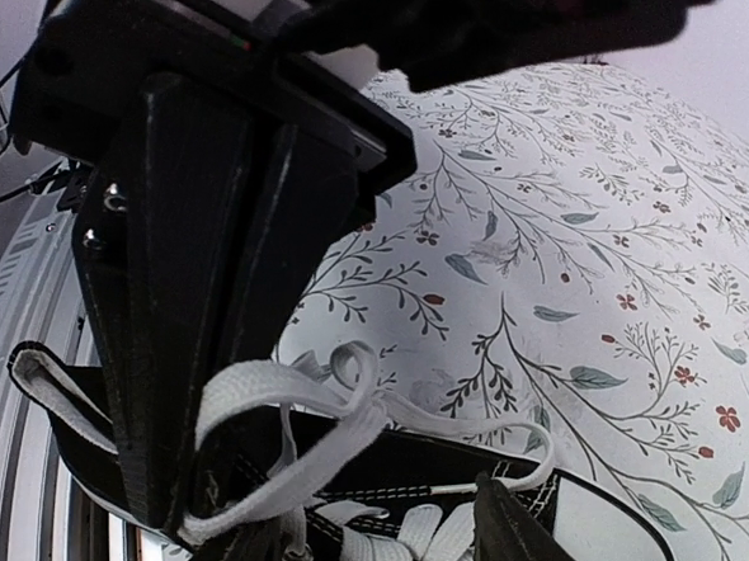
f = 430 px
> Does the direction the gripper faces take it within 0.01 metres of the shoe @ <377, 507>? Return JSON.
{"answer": false}
